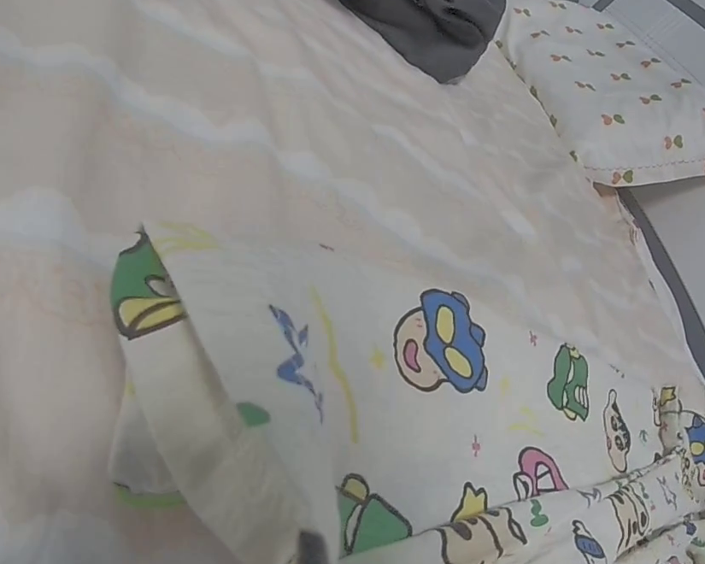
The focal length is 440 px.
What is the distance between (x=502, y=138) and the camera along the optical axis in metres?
0.44

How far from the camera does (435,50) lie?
0.41 meters

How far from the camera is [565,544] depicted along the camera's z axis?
0.450 ft

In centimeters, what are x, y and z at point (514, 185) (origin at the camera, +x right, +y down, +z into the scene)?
(13.9, -8.3, 37.1)

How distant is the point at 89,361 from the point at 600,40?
118.6 centimetres

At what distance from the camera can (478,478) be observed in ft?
0.46

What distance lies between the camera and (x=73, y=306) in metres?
0.10

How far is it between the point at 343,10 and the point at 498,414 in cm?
38.9

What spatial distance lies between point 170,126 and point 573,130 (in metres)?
0.75

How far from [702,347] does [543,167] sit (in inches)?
20.53

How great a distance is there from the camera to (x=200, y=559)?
0.08 metres

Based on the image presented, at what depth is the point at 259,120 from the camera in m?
0.19

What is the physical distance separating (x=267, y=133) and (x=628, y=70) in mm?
957

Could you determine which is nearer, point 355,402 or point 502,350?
point 355,402

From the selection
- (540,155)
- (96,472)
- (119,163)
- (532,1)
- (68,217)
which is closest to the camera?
(96,472)

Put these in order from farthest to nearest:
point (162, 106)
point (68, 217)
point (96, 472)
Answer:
1. point (162, 106)
2. point (68, 217)
3. point (96, 472)

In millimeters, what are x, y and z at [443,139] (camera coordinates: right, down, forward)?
(66, -103, 316)

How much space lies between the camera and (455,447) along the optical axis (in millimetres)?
140

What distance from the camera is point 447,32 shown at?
408mm

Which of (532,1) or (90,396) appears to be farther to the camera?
(532,1)

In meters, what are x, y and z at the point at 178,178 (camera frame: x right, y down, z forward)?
(-0.058, -0.036, 0.142)

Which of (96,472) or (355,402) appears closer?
(96,472)

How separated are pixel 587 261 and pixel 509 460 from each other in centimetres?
31.0
